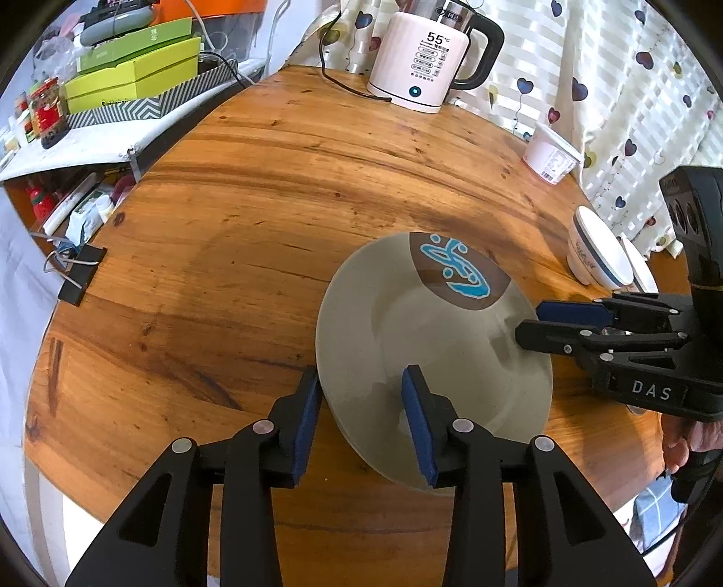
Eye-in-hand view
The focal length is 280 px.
What's the depth of point (268, 81) in this frame?
Around 348 mm
Estimate the distance between the camera and point (187, 383).
Around 124 mm
Is it point (273, 151) or point (229, 500) that's farther from the camera?
Point (273, 151)
Give the depth of point (538, 262) relative to the camera.
Around 250 mm
Find the distance between point (229, 500) and point (273, 151).
Around 274 mm
